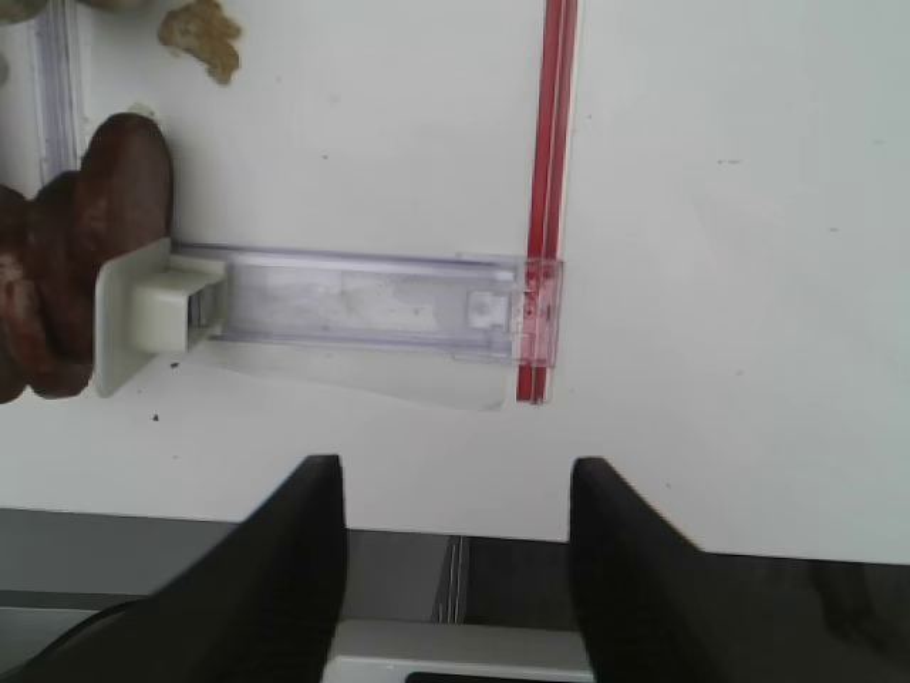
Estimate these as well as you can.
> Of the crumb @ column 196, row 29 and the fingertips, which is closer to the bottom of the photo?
The fingertips are closer to the bottom edge than the crumb @ column 196, row 29.
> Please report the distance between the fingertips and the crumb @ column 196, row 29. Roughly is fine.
I estimate 18 cm.
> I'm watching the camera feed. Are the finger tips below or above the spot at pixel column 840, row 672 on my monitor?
The finger tips appear above the spot at pixel column 840, row 672 in the photo.
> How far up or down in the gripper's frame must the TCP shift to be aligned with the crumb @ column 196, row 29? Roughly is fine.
The gripper should go 8 cm up.
